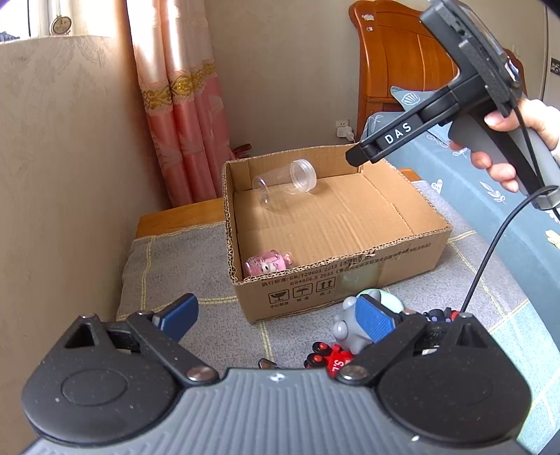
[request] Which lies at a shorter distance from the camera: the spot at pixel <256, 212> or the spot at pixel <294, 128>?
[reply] spot at pixel <256, 212>
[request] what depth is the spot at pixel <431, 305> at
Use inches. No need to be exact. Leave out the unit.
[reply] 11
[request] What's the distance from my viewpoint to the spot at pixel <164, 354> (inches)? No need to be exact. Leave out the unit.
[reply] 3
